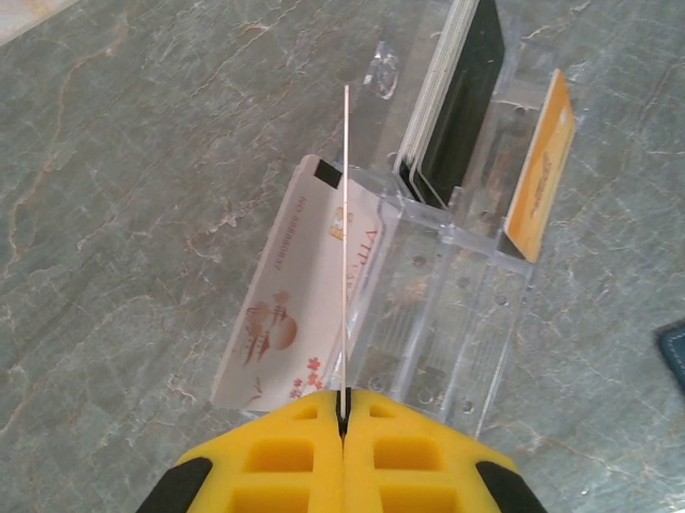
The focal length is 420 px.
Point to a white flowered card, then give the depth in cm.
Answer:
(294,310), 15.4 cm

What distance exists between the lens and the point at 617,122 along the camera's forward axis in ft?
0.790

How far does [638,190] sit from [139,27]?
1.139 ft

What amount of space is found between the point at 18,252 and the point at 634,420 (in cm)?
39.5

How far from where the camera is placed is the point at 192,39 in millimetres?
296

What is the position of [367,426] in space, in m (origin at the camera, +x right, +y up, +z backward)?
(0.005, -0.030, -0.074)

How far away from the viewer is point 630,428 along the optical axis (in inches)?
8.52

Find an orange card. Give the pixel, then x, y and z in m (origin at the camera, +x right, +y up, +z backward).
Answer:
(541, 166), at (0.102, 0.046, -0.209)

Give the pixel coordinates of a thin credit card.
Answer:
(346, 246)

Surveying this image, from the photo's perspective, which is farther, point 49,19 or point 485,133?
point 49,19

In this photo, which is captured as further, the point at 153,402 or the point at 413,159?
the point at 153,402

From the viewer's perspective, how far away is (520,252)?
0.729ft

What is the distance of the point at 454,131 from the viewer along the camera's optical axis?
171 mm

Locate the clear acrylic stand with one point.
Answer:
[460,310]

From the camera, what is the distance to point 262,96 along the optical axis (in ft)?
0.917

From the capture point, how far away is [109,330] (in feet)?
0.890

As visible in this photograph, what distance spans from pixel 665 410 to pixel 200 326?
0.261 metres

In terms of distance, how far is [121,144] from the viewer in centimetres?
29.2

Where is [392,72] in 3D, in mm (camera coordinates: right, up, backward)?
(35, 118, -268)

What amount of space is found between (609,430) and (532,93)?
0.194 m

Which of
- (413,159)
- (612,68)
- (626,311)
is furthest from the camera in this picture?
(612,68)
